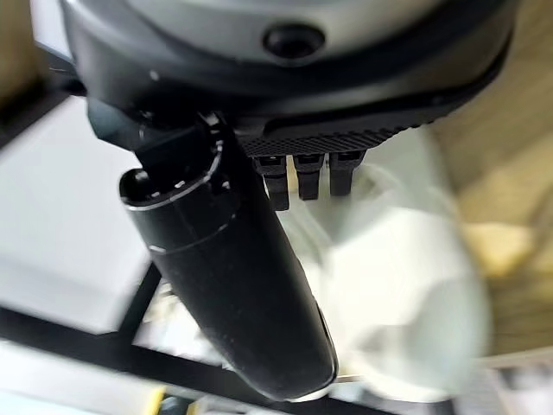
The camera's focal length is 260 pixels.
Nearer to camera: the spot at pixel <441, 276>, or the spot at pixel <357, 38>? Answer: spot at pixel <357, 38>
Nearer to camera: the spot at pixel <526, 241>, or the spot at pixel <287, 354>? Answer: spot at pixel <287, 354>
Nearer to camera: the spot at pixel <503, 146>, or the spot at pixel <118, 47>? Answer: spot at pixel <118, 47>
Taking depth into account, what's the distance between the spot at pixel <118, 47> and the spot at pixel <357, 38>? (in mm) Digits only. Answer: 39
What depth would a depth sensor at the camera report for the spot at pixel <467, 288>? (in mm) Digits only. Answer: 130
Please compute the straight-line distance between the spot at pixel <467, 288> and the spot at pixel <287, 354>. (in mm) Digits only. Answer: 106
Measure the spot at pixel <526, 241> to the spot at pixel <503, 146>, straight line. (in mm) Digits only. Answer: 57
